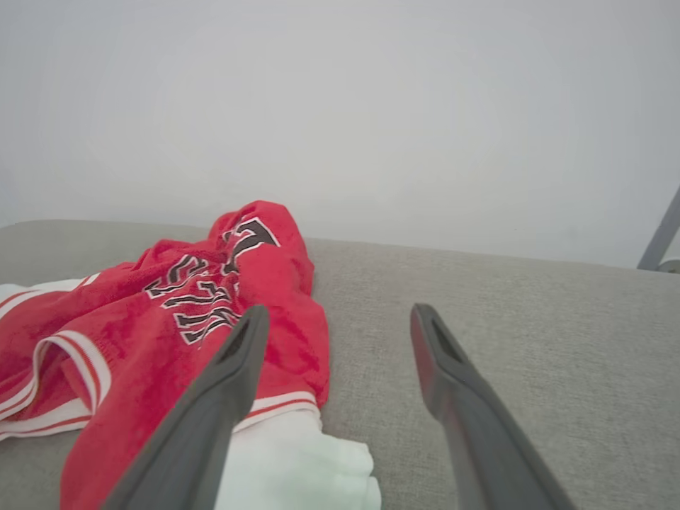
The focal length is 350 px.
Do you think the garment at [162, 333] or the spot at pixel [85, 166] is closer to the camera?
It's the garment at [162, 333].
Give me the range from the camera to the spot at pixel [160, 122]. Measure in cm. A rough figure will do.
Estimated at 54 centimeters.
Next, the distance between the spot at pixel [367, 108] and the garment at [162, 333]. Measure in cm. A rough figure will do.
roughly 37 centimeters
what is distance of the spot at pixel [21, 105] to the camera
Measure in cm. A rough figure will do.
I'd estimate 58 centimeters.
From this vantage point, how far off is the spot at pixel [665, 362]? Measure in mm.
The spot at pixel [665, 362] sits about 256 millimeters away.
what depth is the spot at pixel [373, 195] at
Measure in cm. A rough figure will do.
It's roughly 54 centimeters from the lens.
